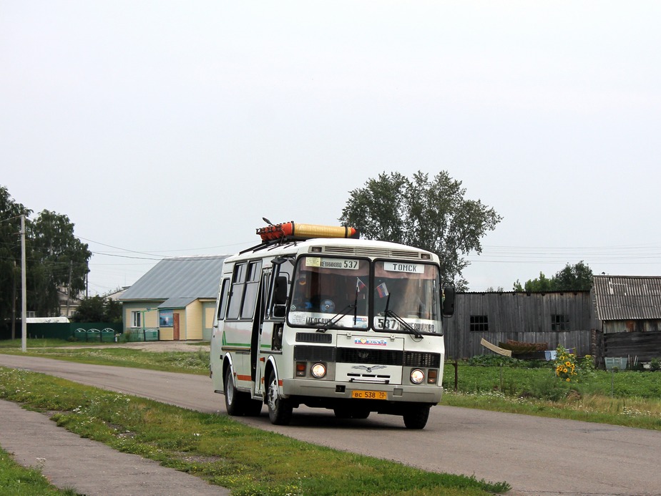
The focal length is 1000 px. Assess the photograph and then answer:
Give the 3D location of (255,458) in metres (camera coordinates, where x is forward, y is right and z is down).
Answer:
(11.40, -0.85, 2.40)

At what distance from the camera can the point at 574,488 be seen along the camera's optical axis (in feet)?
31.3

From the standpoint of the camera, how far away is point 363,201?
79019mm

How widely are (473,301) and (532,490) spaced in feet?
157

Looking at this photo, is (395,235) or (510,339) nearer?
(510,339)

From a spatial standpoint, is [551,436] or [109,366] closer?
[551,436]

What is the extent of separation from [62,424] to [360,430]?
4922 mm

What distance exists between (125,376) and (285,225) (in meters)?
18.2

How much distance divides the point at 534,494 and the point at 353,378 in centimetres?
633

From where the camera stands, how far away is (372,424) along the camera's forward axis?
17267 mm

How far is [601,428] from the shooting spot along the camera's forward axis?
16763mm

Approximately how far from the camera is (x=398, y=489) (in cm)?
890

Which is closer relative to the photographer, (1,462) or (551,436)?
(1,462)

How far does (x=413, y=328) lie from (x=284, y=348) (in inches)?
79.9

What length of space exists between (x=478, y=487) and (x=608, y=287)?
49.0m

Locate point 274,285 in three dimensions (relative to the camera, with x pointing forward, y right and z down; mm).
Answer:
(16033, -898, 596)

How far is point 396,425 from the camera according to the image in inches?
677

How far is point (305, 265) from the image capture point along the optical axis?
15683mm

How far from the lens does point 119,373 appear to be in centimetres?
3583

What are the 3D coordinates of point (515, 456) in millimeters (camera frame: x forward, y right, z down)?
(12227, 2274, 2570)

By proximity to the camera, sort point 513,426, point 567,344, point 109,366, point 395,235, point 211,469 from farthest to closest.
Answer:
point 395,235
point 567,344
point 109,366
point 513,426
point 211,469

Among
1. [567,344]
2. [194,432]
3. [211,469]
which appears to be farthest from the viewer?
[567,344]

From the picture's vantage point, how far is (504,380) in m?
35.8
